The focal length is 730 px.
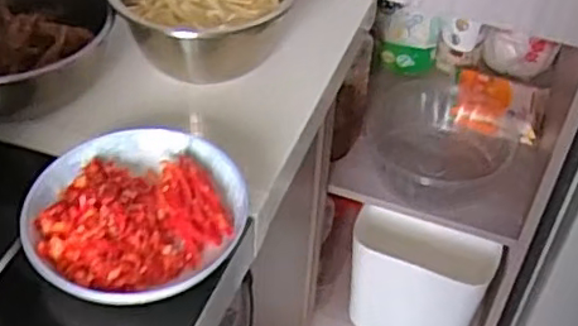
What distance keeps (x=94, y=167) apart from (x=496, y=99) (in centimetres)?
79.3

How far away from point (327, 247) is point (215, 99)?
768 millimetres

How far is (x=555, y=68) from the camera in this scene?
1312 mm

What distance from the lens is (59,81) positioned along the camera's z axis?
0.727 m

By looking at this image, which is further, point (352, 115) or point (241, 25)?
point (352, 115)

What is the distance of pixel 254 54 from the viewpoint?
0.758m

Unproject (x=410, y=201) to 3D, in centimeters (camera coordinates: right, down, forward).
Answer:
(18.7, 5.9, 113.2)

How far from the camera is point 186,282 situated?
0.570 metres

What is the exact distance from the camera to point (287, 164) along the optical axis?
2.248 ft

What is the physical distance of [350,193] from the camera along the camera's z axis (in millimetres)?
1191

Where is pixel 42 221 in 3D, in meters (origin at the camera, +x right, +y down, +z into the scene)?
(-0.199, 0.047, 0.589)

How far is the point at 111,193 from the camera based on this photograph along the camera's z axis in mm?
590

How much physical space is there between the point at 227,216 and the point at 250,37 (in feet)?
0.744

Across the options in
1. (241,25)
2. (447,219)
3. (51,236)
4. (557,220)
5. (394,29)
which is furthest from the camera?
(394,29)

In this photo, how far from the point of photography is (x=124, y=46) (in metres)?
0.758

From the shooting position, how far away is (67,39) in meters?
0.722

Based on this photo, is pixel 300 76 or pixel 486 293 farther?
pixel 486 293

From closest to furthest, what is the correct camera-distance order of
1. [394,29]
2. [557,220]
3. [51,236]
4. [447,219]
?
[51,236] → [557,220] → [447,219] → [394,29]

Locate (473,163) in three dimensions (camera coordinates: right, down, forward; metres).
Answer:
(0.301, 0.001, 1.201)

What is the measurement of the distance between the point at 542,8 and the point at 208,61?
0.369 m

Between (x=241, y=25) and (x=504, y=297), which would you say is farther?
(x=504, y=297)

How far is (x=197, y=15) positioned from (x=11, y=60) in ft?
0.619

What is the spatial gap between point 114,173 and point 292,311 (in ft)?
2.043
